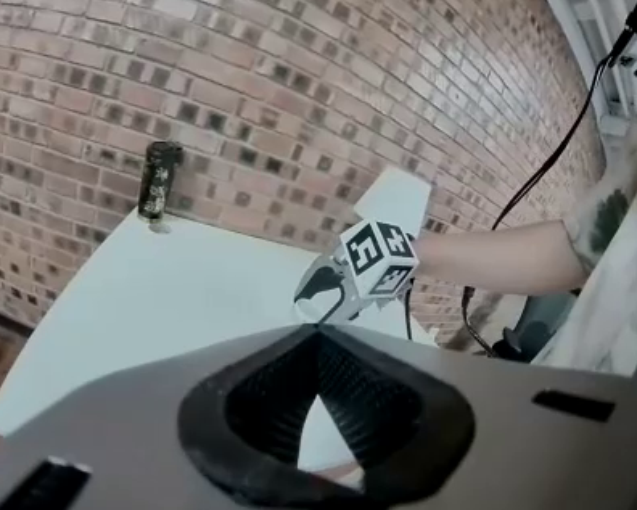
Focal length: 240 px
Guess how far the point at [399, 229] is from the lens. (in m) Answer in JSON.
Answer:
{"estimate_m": 0.322}
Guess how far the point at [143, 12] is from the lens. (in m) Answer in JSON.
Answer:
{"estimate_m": 0.324}
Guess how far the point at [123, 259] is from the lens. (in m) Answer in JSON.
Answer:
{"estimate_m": 0.396}
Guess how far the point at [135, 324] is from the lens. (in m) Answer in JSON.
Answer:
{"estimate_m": 0.314}
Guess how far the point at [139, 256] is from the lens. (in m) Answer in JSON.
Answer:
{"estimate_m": 0.427}
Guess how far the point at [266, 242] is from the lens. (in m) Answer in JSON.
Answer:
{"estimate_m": 0.747}
